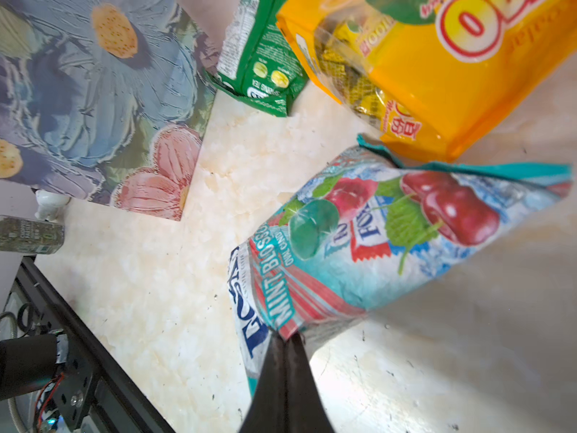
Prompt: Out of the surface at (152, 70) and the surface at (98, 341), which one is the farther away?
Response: The surface at (98, 341).

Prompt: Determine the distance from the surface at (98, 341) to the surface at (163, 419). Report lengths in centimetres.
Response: Approximately 15.3 cm.

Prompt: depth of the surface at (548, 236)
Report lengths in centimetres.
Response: Approximately 13.2 cm.

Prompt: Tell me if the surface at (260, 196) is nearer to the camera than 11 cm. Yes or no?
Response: No.

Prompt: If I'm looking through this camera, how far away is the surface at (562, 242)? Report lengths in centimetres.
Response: Approximately 13.0 cm.

